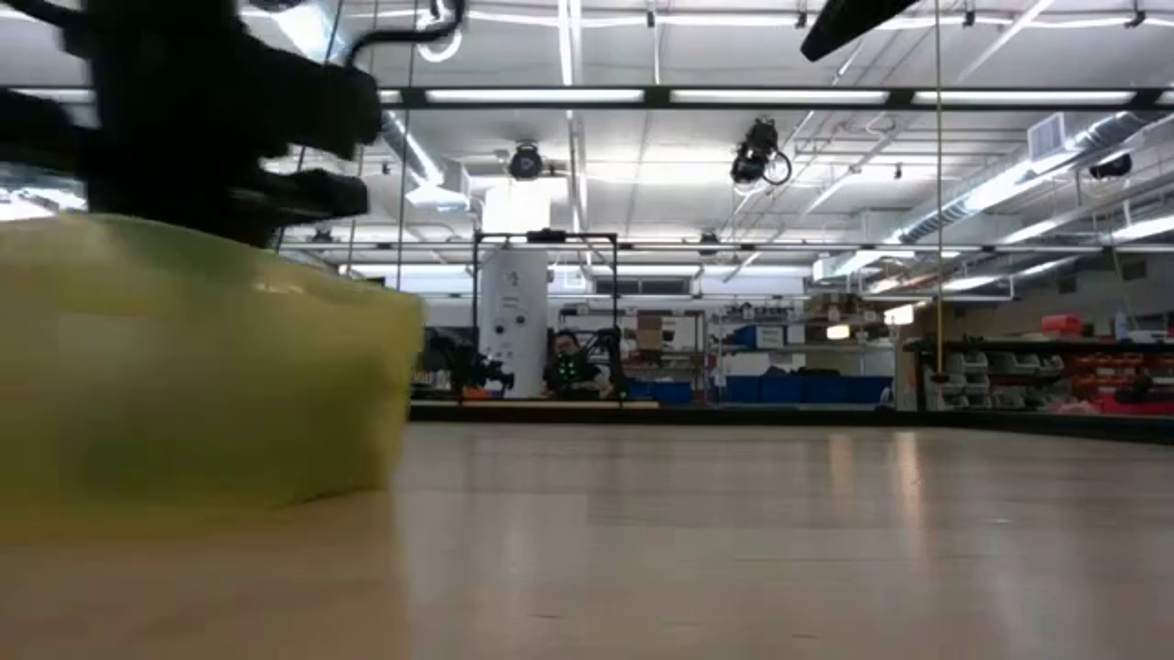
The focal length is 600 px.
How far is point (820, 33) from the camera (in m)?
0.322
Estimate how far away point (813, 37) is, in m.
0.323
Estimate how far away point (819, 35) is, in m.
0.323
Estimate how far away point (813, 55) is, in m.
0.326
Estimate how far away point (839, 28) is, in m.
0.283
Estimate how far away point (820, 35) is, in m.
0.323
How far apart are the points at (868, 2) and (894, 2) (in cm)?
1.1
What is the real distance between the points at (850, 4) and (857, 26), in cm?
1.0
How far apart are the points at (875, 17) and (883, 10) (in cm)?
0.4
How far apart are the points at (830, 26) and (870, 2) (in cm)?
1.9
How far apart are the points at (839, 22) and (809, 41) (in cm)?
4.3
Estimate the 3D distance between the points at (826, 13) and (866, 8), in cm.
4.8
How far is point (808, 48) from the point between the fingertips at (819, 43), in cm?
1.9
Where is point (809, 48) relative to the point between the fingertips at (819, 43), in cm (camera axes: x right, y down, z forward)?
0.2, -0.6, 1.8
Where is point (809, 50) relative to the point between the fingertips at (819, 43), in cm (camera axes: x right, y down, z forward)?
0.2, -0.5, 1.8
